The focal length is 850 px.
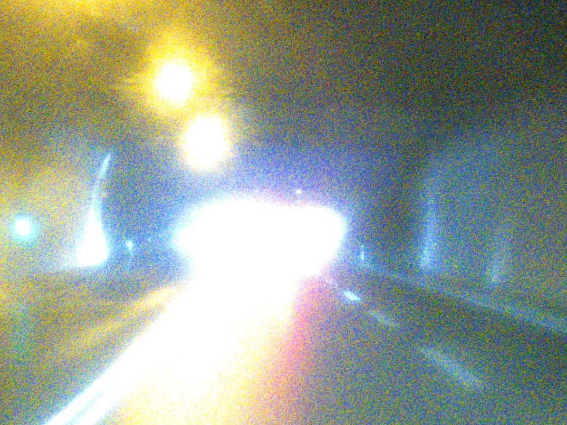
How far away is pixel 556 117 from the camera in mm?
19396

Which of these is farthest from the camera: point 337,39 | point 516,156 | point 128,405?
point 516,156

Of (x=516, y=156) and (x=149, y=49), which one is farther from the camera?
(x=516, y=156)

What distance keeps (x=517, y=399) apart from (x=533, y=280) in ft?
50.3

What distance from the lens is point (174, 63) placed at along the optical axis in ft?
58.5

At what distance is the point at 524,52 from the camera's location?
1560 centimetres

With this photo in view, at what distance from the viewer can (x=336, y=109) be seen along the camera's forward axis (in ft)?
77.3

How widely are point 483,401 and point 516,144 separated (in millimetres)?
15822

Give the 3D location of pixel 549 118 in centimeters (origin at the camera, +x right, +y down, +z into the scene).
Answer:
(619, -208, 1979)

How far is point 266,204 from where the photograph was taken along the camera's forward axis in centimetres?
2851

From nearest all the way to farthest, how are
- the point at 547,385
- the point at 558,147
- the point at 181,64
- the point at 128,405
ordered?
the point at 128,405, the point at 547,385, the point at 181,64, the point at 558,147

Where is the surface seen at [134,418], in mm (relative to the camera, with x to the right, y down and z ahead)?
(-1379, 1819, 7870)

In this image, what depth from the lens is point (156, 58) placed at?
54.2ft

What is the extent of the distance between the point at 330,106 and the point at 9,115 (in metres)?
8.45

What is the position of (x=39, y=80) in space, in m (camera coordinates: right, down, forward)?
(-5.97, -3.08, 21.00)

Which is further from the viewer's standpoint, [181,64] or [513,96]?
[513,96]

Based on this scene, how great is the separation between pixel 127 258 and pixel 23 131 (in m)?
31.9

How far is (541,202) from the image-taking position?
21553mm

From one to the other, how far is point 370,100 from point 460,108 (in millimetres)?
2440

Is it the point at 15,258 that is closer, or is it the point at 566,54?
the point at 566,54

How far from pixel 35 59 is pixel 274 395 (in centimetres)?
1266

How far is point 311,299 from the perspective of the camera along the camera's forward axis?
93.6 ft

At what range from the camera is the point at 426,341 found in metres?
12.3
